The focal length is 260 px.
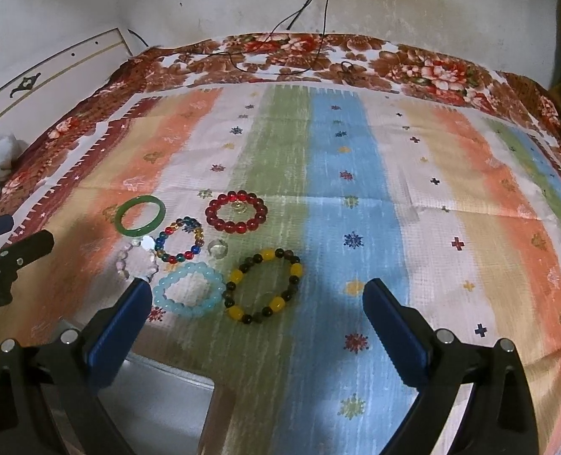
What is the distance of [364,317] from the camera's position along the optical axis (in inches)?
8.76

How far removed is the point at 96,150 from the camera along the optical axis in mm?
440

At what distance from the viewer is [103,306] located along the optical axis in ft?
0.719

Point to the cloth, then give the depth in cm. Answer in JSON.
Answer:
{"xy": [449, 190], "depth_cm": 33.0}

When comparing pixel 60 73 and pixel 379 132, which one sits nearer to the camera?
pixel 379 132

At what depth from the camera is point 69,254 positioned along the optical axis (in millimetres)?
261

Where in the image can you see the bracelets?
(263,287)

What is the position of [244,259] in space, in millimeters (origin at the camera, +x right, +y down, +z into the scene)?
(-38, 34, 270)

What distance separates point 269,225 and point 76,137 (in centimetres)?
58.7

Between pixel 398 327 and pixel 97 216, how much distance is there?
0.387 metres

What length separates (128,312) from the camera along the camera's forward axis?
8.1 centimetres

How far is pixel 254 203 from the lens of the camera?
0.321m

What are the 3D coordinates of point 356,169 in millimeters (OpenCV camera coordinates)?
(113, -84, 365)

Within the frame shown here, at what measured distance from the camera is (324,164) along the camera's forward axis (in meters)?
0.375

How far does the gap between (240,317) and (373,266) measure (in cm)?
14.4

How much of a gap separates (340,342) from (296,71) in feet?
2.368

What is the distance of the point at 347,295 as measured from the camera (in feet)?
0.788

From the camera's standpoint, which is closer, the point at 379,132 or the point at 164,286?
the point at 164,286

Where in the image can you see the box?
(174, 413)

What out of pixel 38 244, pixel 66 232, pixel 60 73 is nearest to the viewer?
pixel 38 244
